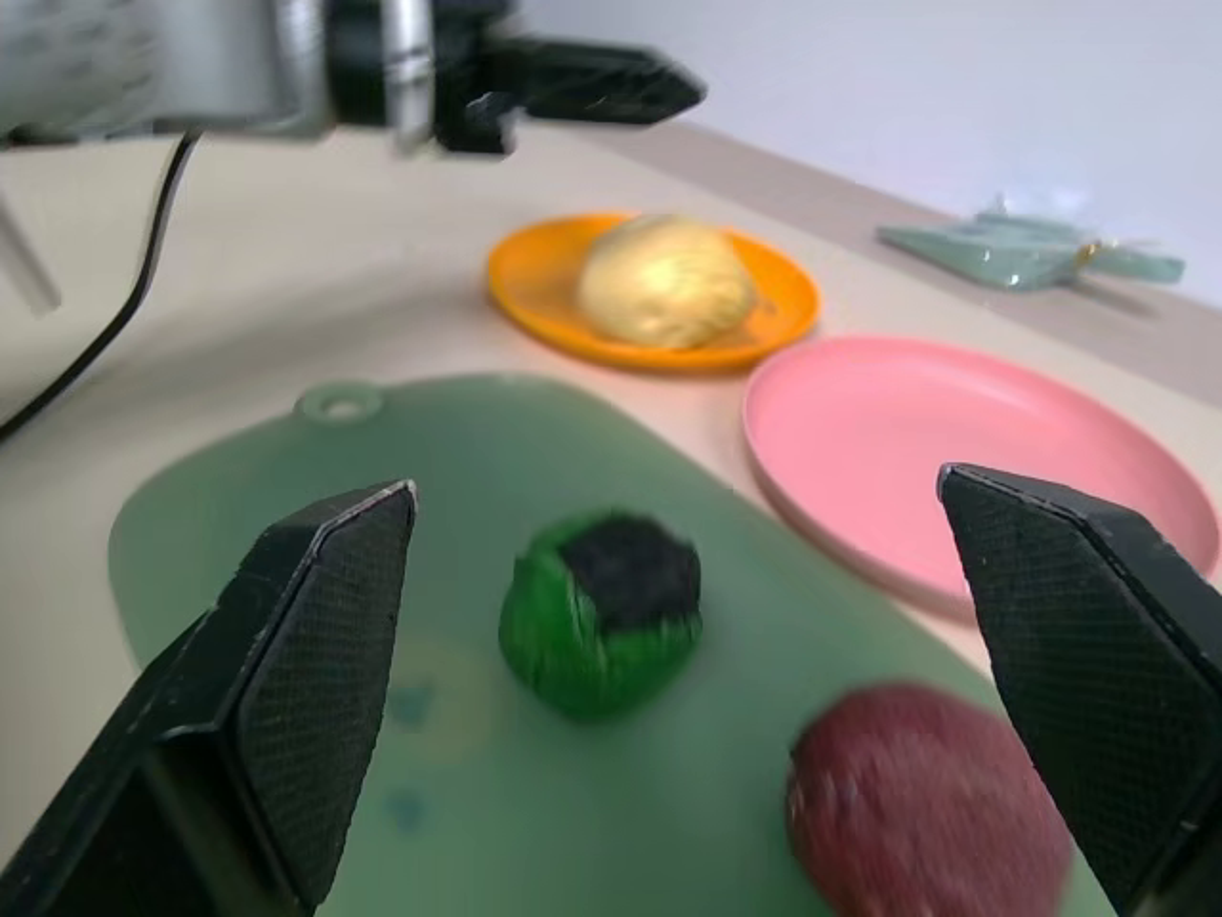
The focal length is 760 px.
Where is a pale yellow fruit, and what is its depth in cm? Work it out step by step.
Location: (663, 281)
Edges: (666, 216), (666, 346)
Size in pixels = 346 - 216 = 130 px
Actual size ~ 6.6 cm
Distance from the camera = focal length * actual size / size in pixels = 760 * 6.6 / 130 = 38.6 cm
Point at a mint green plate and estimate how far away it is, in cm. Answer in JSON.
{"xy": [697, 839], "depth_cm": 19.2}
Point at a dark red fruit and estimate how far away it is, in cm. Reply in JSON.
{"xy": [923, 812], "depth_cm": 15.4}
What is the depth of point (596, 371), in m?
0.387
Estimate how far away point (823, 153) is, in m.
0.765
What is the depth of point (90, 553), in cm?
25.4
